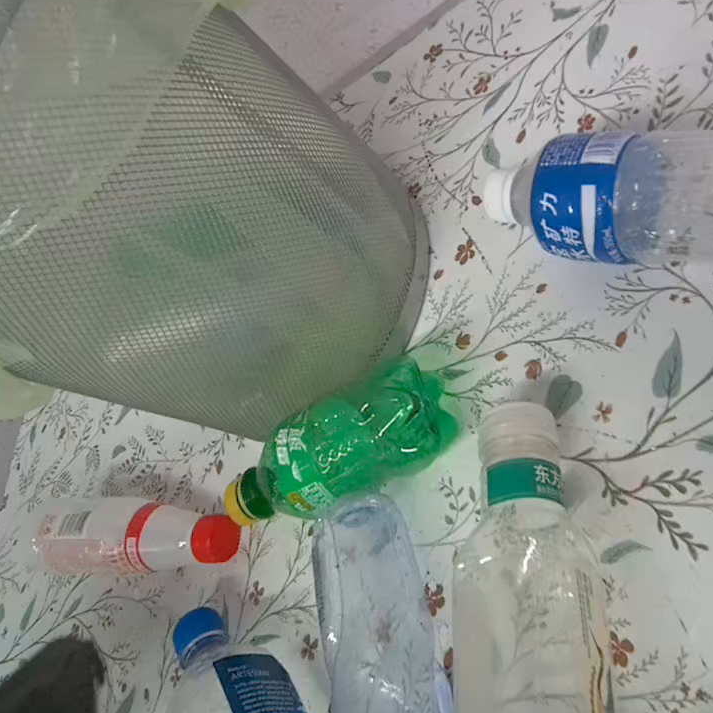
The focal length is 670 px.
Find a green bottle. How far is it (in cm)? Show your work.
Pixel: (379, 428)
Opposite edges: (312, 406), (359, 492)
Size in pixels = sqrt((359 - 312)^2 + (492 - 406)^2) = 98 px
Physical size ≈ 5.4 cm
Distance = focal length * physical size / size in pixels = 670 * 5.4 / 98 = 36.9 cm
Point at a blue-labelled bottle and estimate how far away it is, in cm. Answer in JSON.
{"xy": [579, 207], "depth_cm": 33.4}
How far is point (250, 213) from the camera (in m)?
0.352
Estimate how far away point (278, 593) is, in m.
0.444
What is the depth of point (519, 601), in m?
0.281
